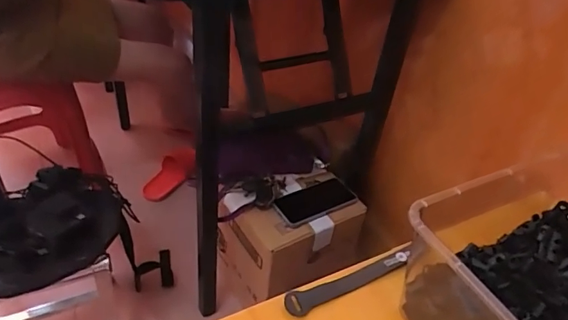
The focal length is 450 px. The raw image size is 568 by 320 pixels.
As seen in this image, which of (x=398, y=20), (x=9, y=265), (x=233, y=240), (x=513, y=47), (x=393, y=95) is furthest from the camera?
(x=513, y=47)

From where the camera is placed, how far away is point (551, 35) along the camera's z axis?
3.635 ft

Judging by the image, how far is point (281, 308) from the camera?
480mm

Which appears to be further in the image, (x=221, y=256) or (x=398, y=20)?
(x=221, y=256)

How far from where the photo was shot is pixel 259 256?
88.1 cm

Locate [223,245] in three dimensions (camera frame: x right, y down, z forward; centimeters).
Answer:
(-13.9, 19.8, 104.6)

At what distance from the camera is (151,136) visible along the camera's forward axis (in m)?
1.57

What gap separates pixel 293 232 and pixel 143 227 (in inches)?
18.48

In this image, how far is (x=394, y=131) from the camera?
2.922 feet

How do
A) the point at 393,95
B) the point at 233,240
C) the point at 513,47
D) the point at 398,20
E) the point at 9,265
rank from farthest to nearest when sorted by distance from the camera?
the point at 513,47 > the point at 233,240 > the point at 393,95 > the point at 398,20 > the point at 9,265

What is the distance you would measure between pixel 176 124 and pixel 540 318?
4.199 feet

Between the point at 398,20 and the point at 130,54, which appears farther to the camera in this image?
the point at 130,54

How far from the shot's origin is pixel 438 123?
835mm

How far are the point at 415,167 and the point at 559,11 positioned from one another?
58.4 centimetres

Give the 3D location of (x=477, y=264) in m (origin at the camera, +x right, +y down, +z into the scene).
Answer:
(0.210, 0.113, 0.492)

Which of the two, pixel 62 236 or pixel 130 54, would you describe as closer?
pixel 62 236

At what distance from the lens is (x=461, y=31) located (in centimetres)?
112.3

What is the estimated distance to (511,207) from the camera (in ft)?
2.12

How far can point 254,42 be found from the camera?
0.95m

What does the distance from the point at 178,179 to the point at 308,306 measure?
88.9cm

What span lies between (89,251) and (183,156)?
0.87 meters

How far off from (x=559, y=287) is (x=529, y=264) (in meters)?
0.04

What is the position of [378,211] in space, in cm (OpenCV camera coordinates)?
(19.5, 10.5, 93.5)
